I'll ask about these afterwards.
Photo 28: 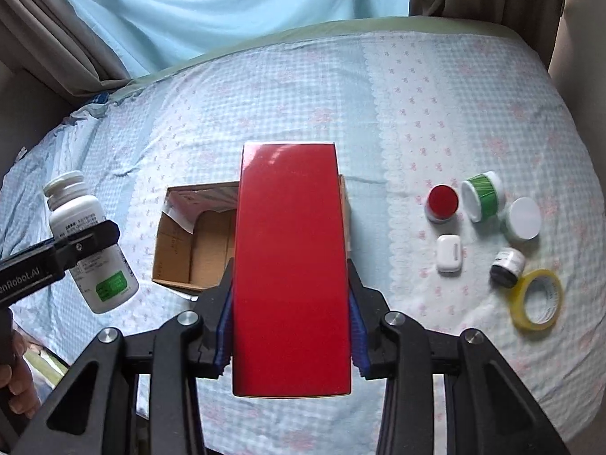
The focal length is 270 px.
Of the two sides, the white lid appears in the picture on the right.
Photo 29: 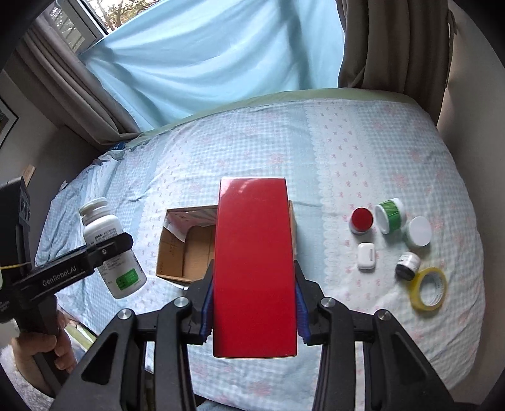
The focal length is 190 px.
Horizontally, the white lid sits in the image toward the right.
